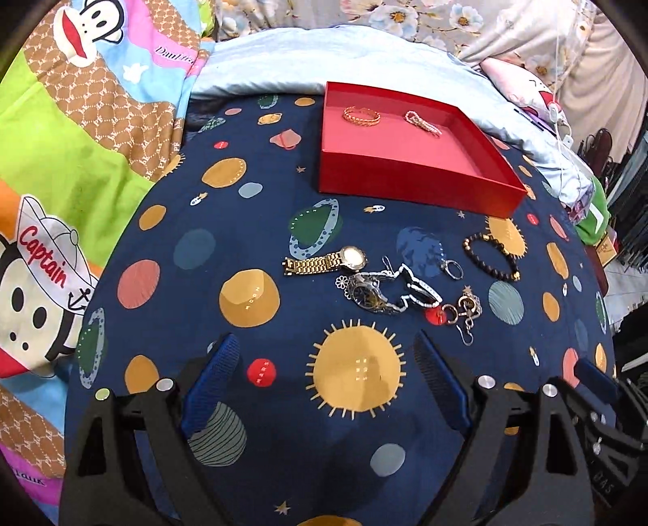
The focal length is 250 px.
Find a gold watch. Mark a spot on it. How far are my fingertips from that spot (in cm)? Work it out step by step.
Where the fingertips would meet: at (323, 327), depth ≈ 13.1 cm
Gold watch: at (324, 261), depth ≈ 19.7 cm
Ahead = object depth - fingertip depth = 19.7 - 13.1 = 6.6 cm
Right of the fingertips ≈ 0.0 cm
Down from the fingertips ≈ -3.6 cm
Distance = √(ahead² + right² + down²) = √(6.6² + 0.0² + (-3.6)²) = 7.5 cm
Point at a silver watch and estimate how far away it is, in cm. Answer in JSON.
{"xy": [374, 294], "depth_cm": 17.5}
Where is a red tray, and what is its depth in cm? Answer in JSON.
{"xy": [409, 183], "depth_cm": 22.1}
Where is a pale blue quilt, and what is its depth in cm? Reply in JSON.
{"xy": [324, 60], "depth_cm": 44.6}
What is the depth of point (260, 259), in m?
0.196
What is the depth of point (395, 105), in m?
0.352
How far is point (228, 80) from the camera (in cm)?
34.8
